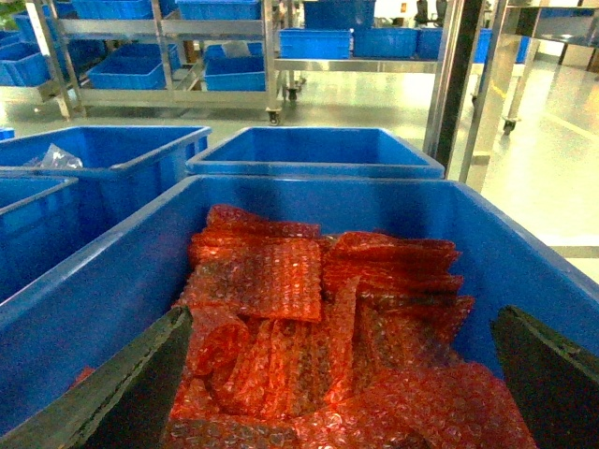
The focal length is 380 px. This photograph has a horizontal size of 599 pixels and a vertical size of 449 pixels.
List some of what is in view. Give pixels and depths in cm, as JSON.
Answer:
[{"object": "blue bin", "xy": [83, 289], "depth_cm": 24.9}]

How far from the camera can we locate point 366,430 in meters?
0.216

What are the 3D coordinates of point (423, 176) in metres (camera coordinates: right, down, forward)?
(0.157, -0.075, 0.506)

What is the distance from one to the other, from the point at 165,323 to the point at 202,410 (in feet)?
0.564

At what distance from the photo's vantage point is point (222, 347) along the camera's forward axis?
0.914ft

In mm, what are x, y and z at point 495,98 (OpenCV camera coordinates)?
(351, -249, 695)

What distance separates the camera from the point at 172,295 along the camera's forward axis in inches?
15.30

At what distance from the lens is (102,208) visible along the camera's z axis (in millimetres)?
535

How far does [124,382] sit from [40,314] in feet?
0.611

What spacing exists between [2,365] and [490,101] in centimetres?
77.8

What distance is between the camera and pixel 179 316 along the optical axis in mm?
91

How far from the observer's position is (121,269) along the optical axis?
0.966ft

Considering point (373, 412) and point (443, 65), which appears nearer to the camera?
point (373, 412)

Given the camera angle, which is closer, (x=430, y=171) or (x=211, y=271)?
(x=211, y=271)

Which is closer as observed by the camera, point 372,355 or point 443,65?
point 372,355

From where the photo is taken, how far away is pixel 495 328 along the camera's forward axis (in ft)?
0.332

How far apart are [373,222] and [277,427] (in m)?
0.322

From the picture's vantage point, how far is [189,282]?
1.248ft
